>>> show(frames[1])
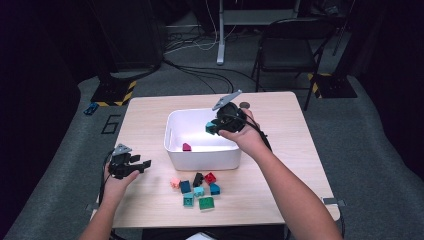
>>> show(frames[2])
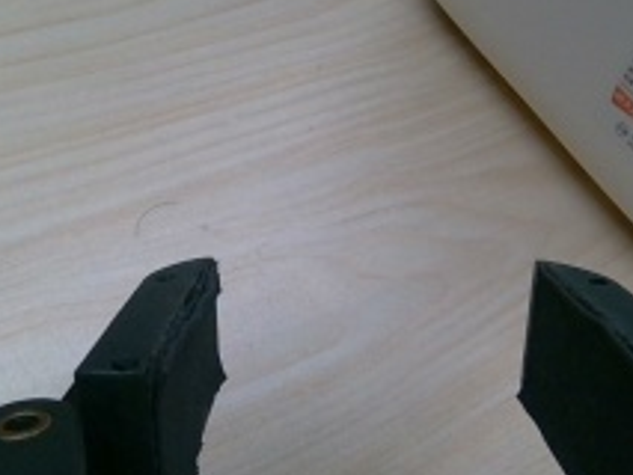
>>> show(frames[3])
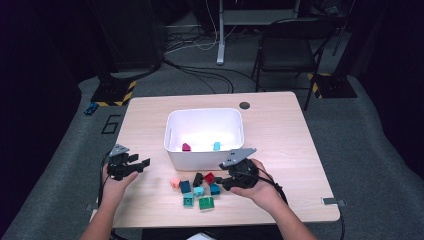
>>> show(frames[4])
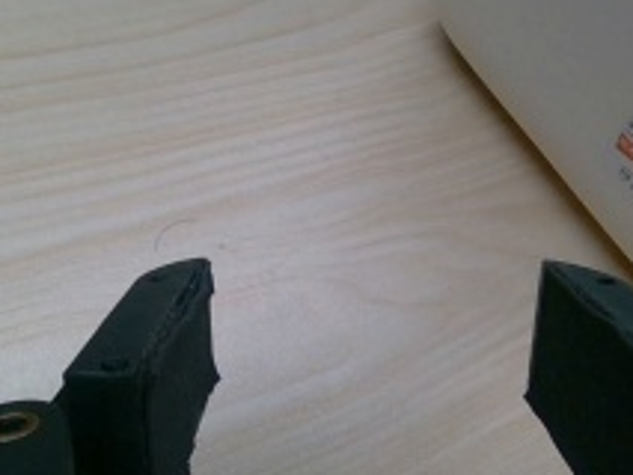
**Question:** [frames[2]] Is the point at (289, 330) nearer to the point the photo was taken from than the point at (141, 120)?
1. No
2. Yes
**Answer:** 2

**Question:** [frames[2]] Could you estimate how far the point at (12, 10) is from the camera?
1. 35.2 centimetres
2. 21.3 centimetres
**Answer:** 2

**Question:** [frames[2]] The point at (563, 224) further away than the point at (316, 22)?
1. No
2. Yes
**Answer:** 1

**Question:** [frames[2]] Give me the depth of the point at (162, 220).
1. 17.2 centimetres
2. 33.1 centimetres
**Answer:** 1

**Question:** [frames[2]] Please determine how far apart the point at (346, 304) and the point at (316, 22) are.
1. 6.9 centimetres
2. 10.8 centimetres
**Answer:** 2

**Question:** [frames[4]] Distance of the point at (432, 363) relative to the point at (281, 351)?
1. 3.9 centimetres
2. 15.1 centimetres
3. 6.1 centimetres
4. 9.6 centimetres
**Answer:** 1

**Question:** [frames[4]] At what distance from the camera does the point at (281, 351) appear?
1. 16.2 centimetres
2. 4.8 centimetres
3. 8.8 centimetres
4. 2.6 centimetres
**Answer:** 1

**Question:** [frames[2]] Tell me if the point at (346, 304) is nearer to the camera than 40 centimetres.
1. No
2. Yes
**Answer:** 2

